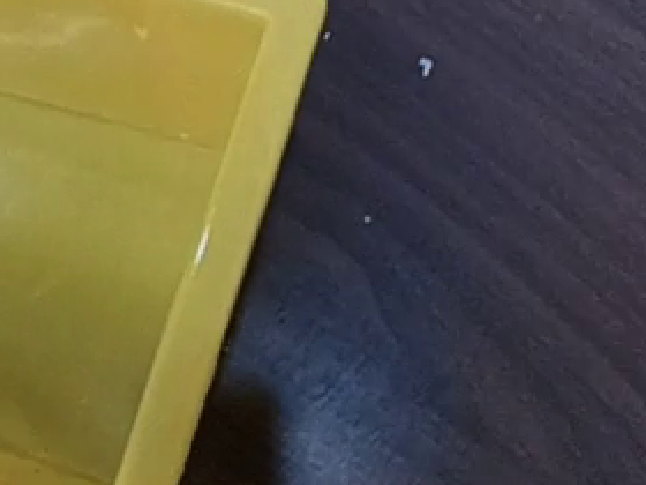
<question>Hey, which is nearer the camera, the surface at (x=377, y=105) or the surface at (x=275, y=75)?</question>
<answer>The surface at (x=275, y=75) sits closer.</answer>
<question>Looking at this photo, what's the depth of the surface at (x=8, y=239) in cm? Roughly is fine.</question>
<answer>Its depth is about 21cm.</answer>
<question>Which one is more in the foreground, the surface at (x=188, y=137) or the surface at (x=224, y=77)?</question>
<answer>That would be the surface at (x=224, y=77).</answer>
